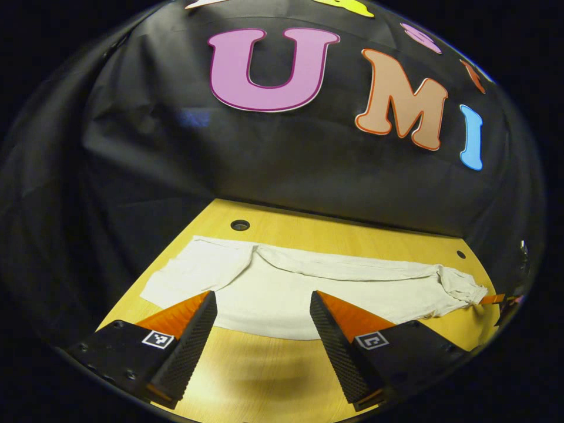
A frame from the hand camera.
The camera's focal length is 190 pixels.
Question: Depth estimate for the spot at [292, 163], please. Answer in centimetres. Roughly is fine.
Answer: roughly 44 centimetres

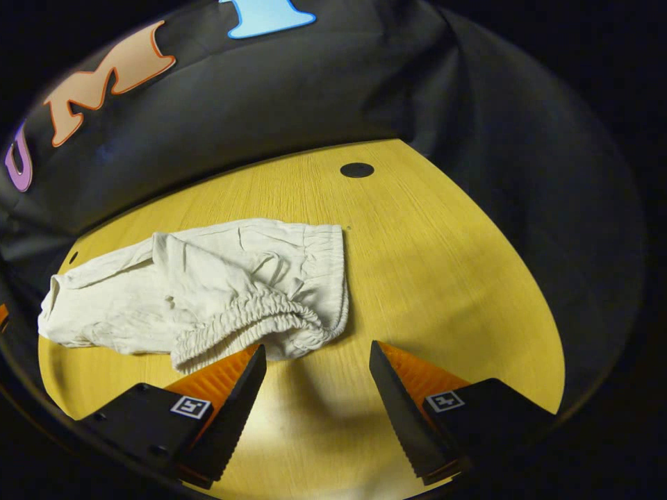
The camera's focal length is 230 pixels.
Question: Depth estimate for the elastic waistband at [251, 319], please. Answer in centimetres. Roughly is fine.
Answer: roughly 15 centimetres

